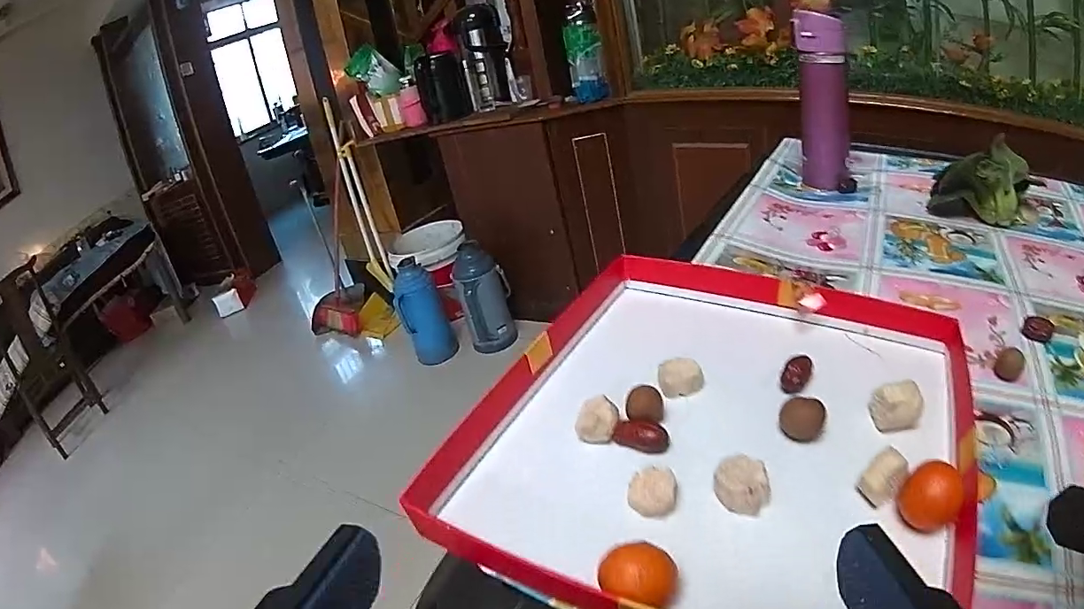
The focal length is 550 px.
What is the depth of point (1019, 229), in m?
0.474
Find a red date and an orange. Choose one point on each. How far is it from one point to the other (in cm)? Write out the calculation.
Red date: at (648, 437), depth ≈ 28.5 cm
Orange: at (638, 574), depth ≈ 20.5 cm
Gap across the image ≈ 4.7 cm
Depth gap = 28.5 − 20.5 = 8.0 cm
Straight-line distance = √(gap across the image² + depth gap²) = √(4.7² + 8.0²) = 9.3 cm
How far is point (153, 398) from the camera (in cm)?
200.2
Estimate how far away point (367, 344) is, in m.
2.005
